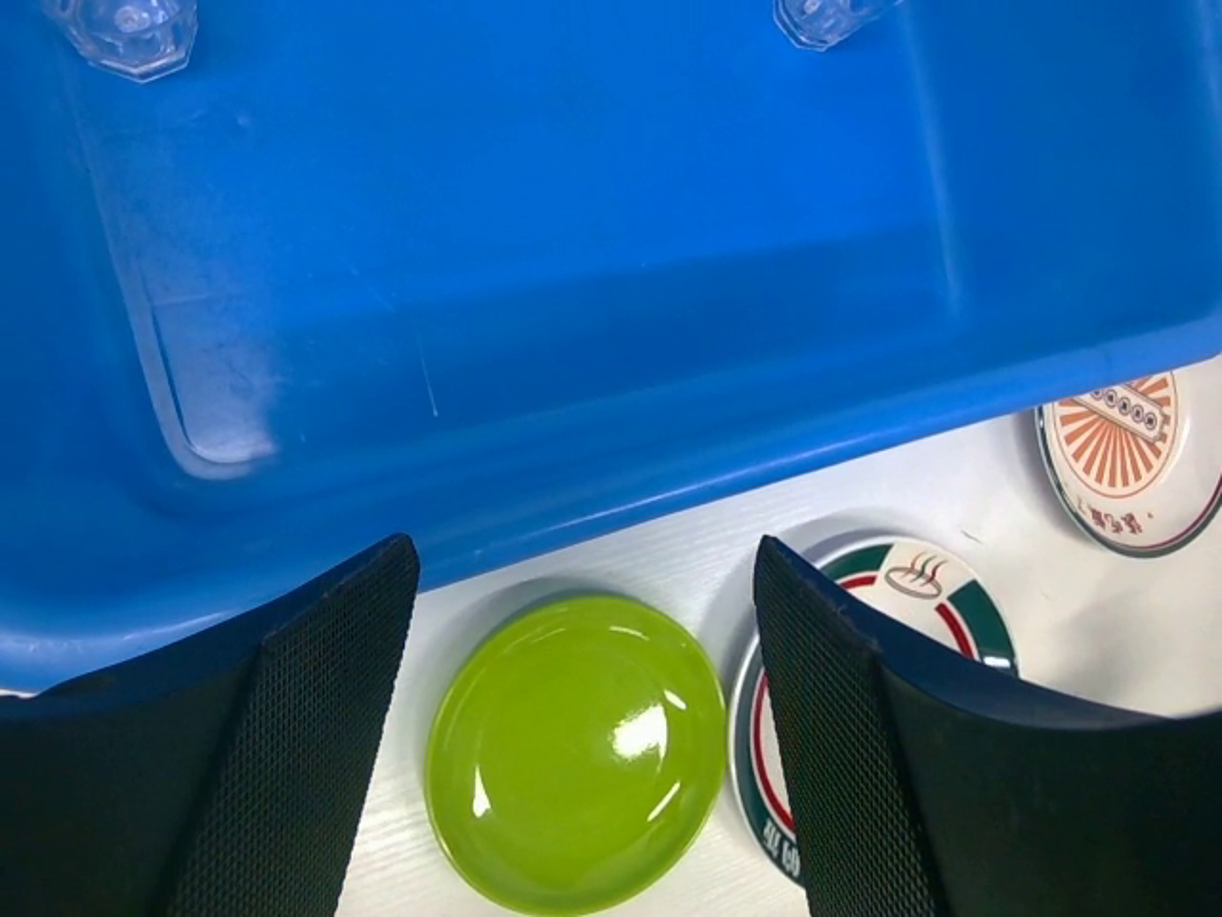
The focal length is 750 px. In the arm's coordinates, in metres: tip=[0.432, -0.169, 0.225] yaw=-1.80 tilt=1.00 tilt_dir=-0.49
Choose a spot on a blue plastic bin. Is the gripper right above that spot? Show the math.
Blue plastic bin: at (499, 281)
Going straight down, the gripper lands at: (506, 540)
Gap right in the picture ~ 0.027 m
Gap up in the picture ~ 0.116 m
Picture right, in the arm's axes = (cos(yaw), sin(yaw)) = (cos(-1.80), sin(-1.80)) = (-0.227, -0.974)
Picture up, in the arm's axes = (-sin(yaw), cos(yaw)) = (0.974, -0.227)
Move = gap right * picture right + gap up * picture up = 0.027 * (-0.227, -0.974) + 0.116 * (0.974, -0.227) = (0.107, -0.053) m
Target = tip + move = (0.432, -0.169) + (0.107, -0.053) = (0.539, -0.222) m
Distance to move = sqrt(0.107**2 + (-0.053)**2) = 0.119 m
Lined up (within 0.02 m)? 0.119 >= 0.02, so no
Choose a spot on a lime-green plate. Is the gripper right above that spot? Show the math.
Lime-green plate: at (575, 768)
Going straight down, the gripper lands at: (506, 540)
Gap right in the picture ~ 0.070 m
Gap up in the picture ~ -0.113 m
Picture right, in the arm's axes = (cos(yaw), sin(yaw)) = (cos(-1.80), sin(-1.80)) = (-0.227, -0.974)
Picture up, in the arm's axes = (-sin(yaw), cos(yaw)) = (0.974, -0.227)
Move = gap right * picture right + gap up * picture up = 0.070 * (-0.227, -0.974) + (-0.113) * (0.974, -0.227) = (-0.126, -0.043) m
Target = tip + move = (0.432, -0.169) + (-0.126, -0.043) = (0.306, -0.212) m
Distance to move = sqrt((-0.126)**2 + (-0.043)**2) = 0.133 m
Lined up (within 0.02 m)? 0.133 >= 0.02, so no
